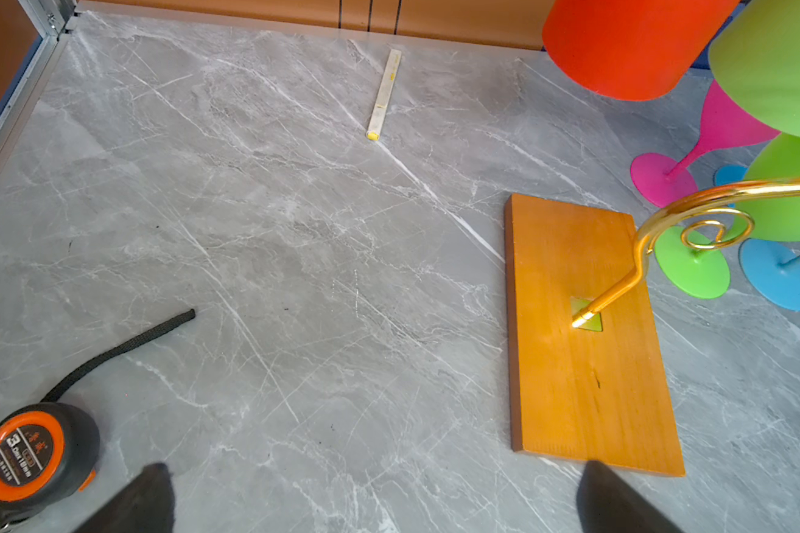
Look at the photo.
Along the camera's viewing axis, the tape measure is 238 millimeters out.
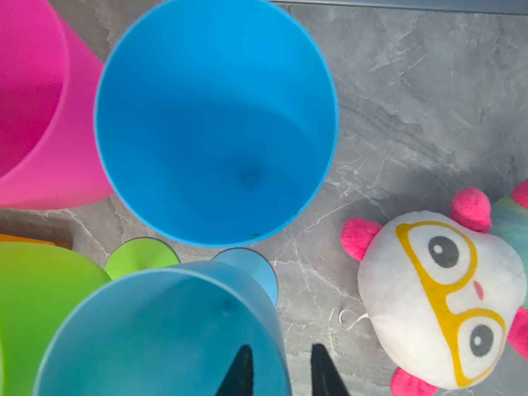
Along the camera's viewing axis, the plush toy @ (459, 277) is 177 millimeters out.
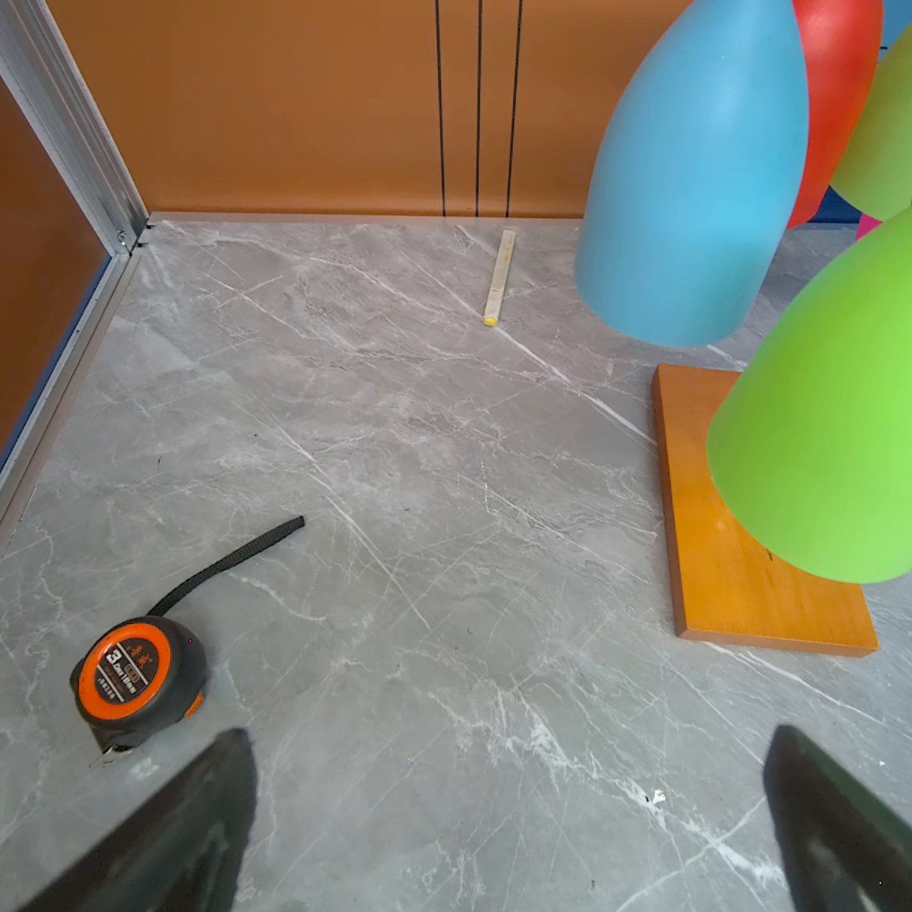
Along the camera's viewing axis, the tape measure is 271 millimeters out.
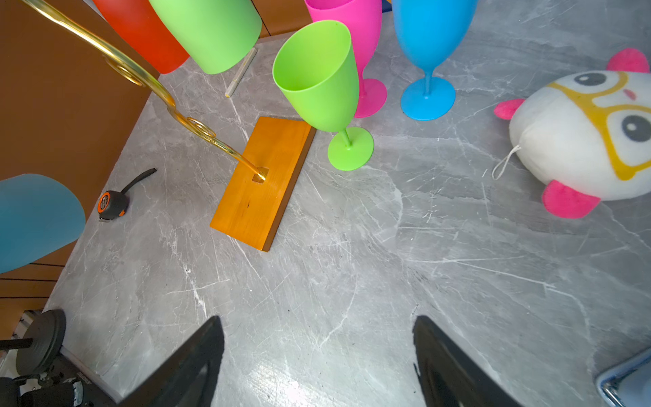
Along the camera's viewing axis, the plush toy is 199 millimeters out.
